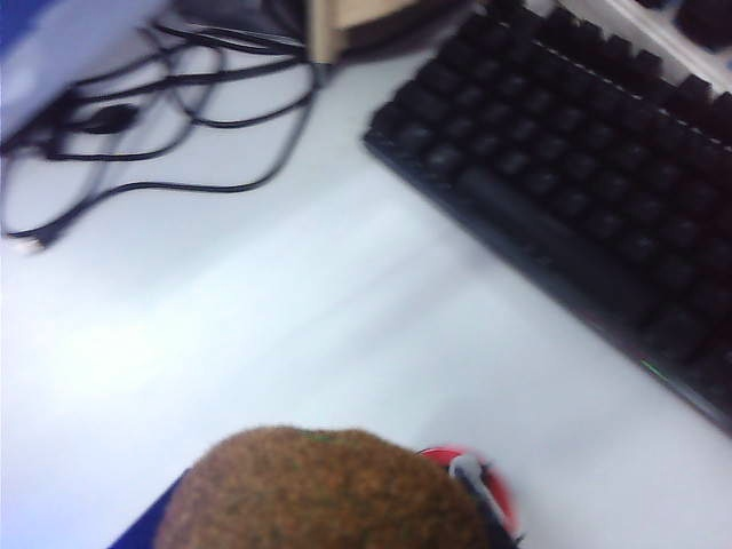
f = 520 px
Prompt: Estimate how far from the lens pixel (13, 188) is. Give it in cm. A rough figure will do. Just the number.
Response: 37

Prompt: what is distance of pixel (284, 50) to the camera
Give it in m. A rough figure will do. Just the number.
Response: 0.37

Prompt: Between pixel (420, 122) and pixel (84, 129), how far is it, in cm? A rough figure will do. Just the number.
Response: 24

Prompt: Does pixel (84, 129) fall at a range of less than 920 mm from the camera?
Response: Yes.

